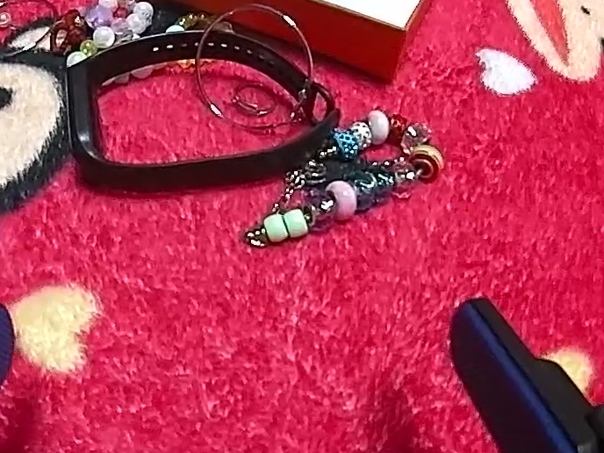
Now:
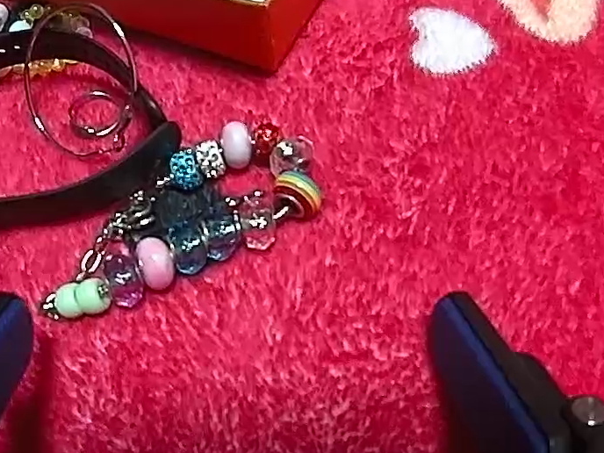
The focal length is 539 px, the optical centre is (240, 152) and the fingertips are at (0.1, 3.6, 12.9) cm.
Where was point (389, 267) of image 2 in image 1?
[488, 211]
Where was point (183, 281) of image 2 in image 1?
[356, 216]
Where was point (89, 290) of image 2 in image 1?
[296, 217]
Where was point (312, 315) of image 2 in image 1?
[447, 239]
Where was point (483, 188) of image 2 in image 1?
[538, 167]
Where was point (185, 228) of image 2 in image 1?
[360, 177]
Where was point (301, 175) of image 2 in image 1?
[429, 147]
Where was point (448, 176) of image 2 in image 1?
[515, 159]
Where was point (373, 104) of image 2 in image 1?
[462, 109]
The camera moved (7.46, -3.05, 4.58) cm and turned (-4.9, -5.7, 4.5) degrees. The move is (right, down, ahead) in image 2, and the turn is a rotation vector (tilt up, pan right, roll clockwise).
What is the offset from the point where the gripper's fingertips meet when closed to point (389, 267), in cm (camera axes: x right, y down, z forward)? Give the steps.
Same point in image 1: (488, 211)
Lens distortion: too large to triangulate
Estimated depth ≈ 13.0 cm
Right of the camera ≈ 3.7 cm
Down from the camera ≈ 2.9 cm
Offset = (right, down, depth) - fingertips = (3.7, 2.9, 13.0) - (0.1, 3.6, 12.9) = (3.6, -0.7, 0.1) cm
Would the fingertips close on that exact spot? maybe
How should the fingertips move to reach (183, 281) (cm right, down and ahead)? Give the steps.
Same point in image 1: (356, 216)
Lens distortion: small
Corrected for the turn = (356, 216) rotated by (4.9, 5.7, -4.5) degrees = (416, 159)
Parallax in x = 416 - 183 = 233 px
Pixels from centre = 416 - 240 = 176 px
Depth = (focal length · move right - pixels from centre · move ahead) / parallax = (539 · 7.46 - 176 · 4.58) / 233 = (4020.94 - 806.08) / 233 = 3214.86 / 233 = 13.8 cm
Right of the camera = (x - centre x) · depth / focal length = (183 - 240) · 13.8 / 539 = -1.5 cm
Down from the camera = (y - centre y) · depth / focal length = (281 - 152) · 13.8 / 539 = 3.3 cm
Offset = (right, down, depth) - fingertips = (-1.5, 3.3, 13.8) - (0.1, 3.6, 12.9) = (-1.6, -0.3, 0.9) cm
Would the fingertips close on that exact spot? maybe
